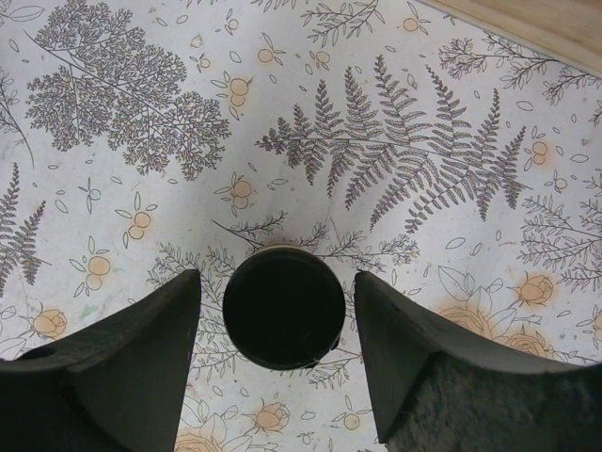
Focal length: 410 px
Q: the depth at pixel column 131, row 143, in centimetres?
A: Somewhere near 23.2 centimetres.
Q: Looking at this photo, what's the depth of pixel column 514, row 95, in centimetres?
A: It's roughly 24.8 centimetres from the lens.
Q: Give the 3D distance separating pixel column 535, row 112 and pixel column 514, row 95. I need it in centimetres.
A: Around 1.6 centimetres, point to point.
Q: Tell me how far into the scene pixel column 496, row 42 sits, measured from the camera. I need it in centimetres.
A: Looks like 24.8 centimetres.
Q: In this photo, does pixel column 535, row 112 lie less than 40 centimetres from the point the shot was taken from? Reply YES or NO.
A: YES
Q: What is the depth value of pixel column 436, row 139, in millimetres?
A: It's roughly 244 millimetres from the lens.
